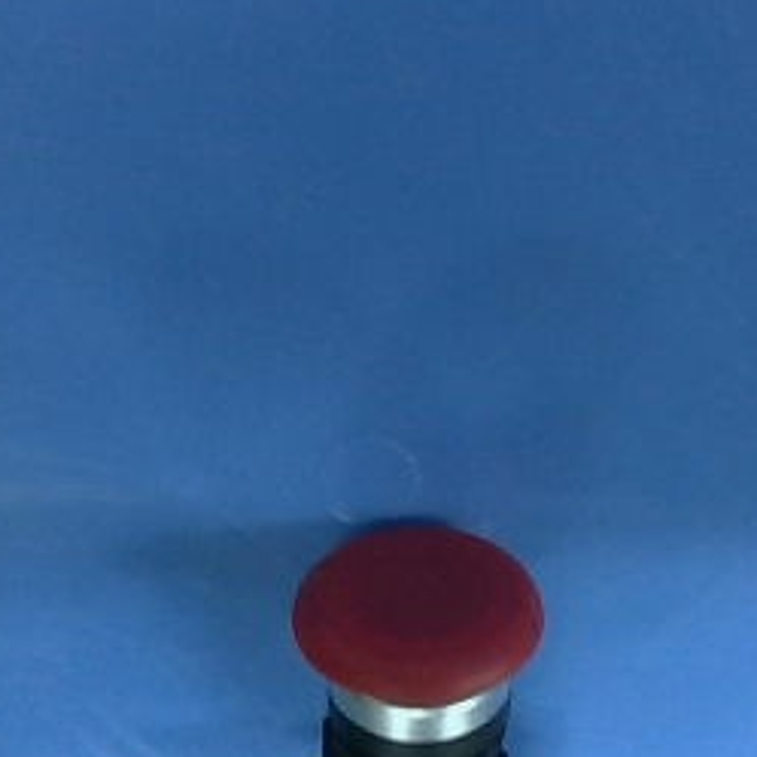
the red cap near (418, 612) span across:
38 millimetres.
